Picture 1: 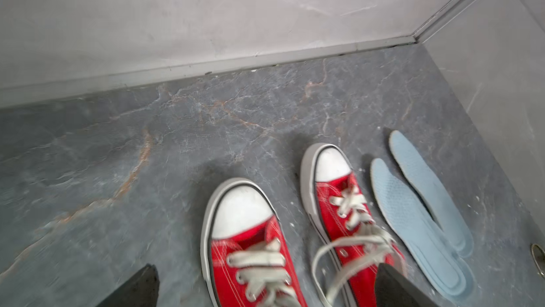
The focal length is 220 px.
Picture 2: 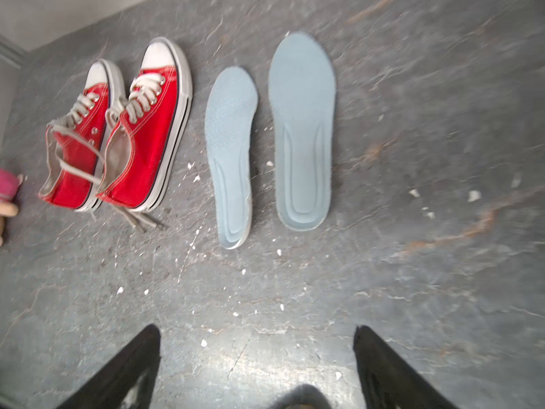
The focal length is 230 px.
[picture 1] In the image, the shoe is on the right.
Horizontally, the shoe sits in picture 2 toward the left.
